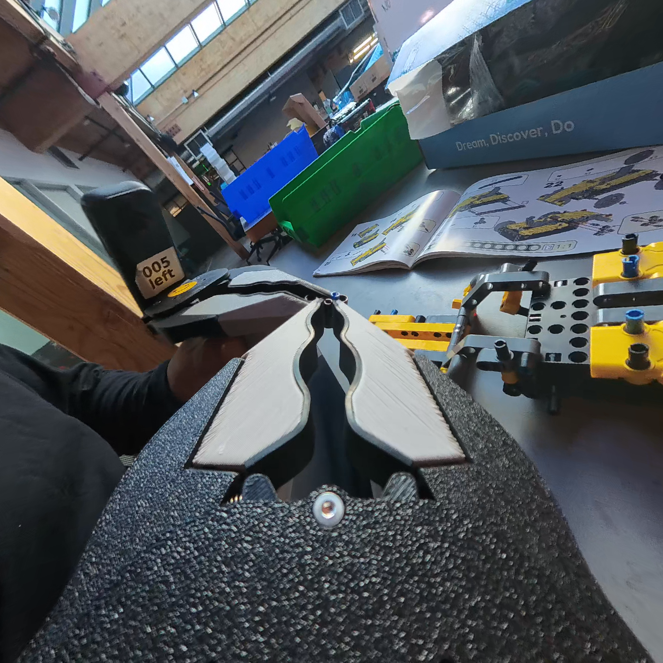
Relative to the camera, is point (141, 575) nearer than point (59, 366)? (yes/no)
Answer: yes
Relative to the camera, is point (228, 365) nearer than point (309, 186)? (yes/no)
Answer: yes
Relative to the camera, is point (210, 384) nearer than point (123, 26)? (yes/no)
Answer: yes
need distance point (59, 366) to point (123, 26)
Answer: 179.4 inches
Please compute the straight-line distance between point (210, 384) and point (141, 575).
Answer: 1.8 inches
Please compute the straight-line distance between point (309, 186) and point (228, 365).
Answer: 17.7 inches
